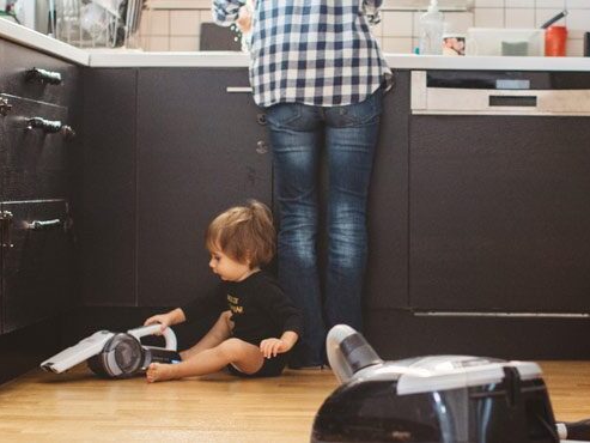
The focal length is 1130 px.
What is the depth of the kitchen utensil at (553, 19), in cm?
363.5
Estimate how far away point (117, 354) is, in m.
2.812
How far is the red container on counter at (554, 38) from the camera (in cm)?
381.8
